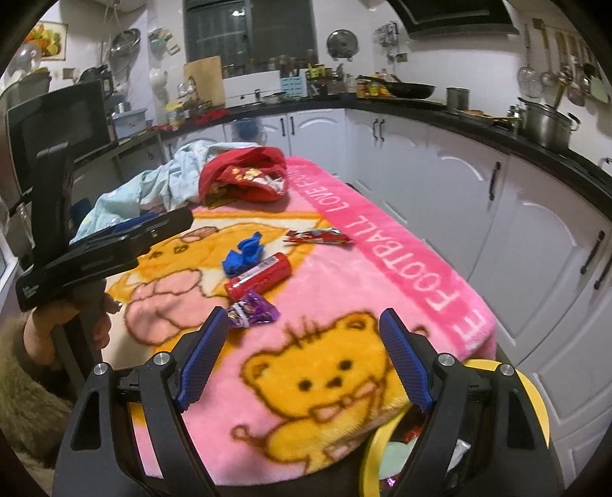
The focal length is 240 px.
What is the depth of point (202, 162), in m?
0.526
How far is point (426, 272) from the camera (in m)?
0.306
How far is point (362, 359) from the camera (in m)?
0.216
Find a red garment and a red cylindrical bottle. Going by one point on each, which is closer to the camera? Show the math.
Red garment: pixel (253, 175), depth ~ 45.3 cm
Red cylindrical bottle: pixel (272, 270), depth ~ 30.1 cm
Depths: 30.1 < 45.3
Closer to the camera: red cylindrical bottle
